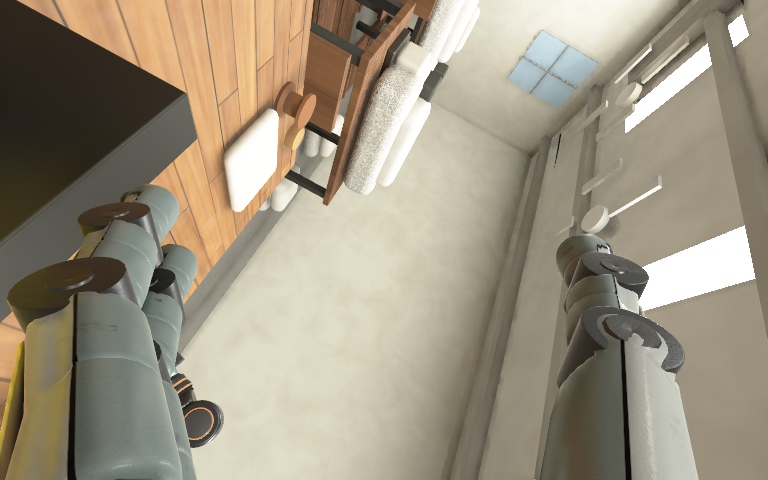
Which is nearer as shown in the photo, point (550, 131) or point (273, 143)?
point (273, 143)

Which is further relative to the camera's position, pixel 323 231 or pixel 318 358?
pixel 323 231

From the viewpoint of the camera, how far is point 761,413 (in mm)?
1536

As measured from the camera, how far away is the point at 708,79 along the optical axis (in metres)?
2.924

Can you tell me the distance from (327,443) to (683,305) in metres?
3.045

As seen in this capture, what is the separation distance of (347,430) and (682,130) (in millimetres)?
3976

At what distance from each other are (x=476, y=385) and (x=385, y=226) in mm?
2170

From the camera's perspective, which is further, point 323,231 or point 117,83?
point 323,231

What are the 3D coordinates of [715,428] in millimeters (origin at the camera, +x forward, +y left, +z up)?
(1665, -1566, -890)

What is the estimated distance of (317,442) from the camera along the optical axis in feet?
10.866

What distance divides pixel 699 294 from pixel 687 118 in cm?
171.5

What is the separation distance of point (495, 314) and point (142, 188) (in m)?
4.606

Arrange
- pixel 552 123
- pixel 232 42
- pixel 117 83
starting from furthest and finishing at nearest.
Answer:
pixel 552 123
pixel 232 42
pixel 117 83

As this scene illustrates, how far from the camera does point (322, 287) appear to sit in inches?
157.06

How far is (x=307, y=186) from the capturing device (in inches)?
113.61

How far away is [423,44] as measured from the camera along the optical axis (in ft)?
10.126

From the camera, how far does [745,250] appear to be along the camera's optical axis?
193.8 cm

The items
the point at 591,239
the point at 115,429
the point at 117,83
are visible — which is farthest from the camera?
the point at 117,83

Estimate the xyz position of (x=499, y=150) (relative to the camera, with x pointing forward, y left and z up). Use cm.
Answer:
(592.9, -194.3, 150.6)

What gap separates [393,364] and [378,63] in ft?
9.835

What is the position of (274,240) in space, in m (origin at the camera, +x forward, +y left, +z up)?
(4.071, 1.265, -0.006)

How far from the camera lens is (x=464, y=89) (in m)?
5.586

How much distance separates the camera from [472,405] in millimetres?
3801
